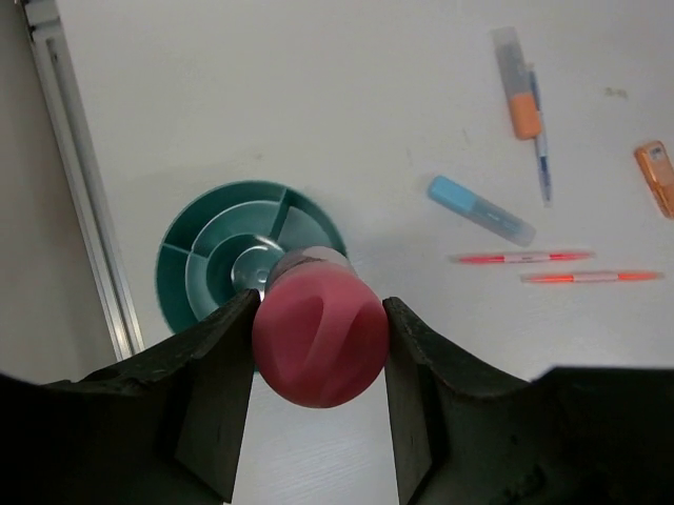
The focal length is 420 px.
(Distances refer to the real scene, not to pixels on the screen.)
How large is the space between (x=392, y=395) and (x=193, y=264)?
0.271 meters

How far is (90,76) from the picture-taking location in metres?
0.411

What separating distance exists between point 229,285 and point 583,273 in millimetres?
361

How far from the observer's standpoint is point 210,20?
421 mm

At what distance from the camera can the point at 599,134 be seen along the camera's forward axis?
43.9 cm

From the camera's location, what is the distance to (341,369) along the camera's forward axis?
122 millimetres

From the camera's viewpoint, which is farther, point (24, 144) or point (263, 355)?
point (24, 144)

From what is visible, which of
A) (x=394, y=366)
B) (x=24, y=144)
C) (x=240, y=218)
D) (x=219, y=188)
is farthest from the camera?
(x=24, y=144)

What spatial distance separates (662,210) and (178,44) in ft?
1.761

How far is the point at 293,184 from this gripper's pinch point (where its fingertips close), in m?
0.285

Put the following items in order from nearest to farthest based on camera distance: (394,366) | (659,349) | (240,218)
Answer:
(394,366)
(240,218)
(659,349)

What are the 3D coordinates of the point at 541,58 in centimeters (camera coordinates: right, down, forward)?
(22.0, -21.3, 44.0)

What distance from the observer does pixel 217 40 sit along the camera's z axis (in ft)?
1.380

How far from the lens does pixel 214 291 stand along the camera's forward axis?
36.0 centimetres

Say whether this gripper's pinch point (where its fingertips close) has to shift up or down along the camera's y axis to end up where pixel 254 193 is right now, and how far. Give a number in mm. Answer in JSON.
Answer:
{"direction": "up", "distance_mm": 67}

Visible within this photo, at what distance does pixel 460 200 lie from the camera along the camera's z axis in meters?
0.409

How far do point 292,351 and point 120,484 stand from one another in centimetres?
6.4

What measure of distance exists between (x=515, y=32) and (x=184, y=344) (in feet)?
1.603

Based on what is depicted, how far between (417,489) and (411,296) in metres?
0.342

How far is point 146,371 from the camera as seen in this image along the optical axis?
0.253 ft

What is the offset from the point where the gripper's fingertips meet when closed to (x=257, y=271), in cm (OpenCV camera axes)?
(-6.8, -0.2, 23.6)

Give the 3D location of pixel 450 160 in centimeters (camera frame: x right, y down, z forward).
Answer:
(11.7, -9.9, 42.8)

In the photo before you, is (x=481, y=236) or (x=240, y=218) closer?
(x=240, y=218)

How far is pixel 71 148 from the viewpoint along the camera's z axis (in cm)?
42.6

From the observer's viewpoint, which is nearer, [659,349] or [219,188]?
[219,188]

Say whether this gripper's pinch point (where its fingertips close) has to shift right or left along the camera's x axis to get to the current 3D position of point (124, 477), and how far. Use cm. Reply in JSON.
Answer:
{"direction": "left", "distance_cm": 2.5}

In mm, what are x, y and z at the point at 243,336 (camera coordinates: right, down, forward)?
(-27, 24, 122)
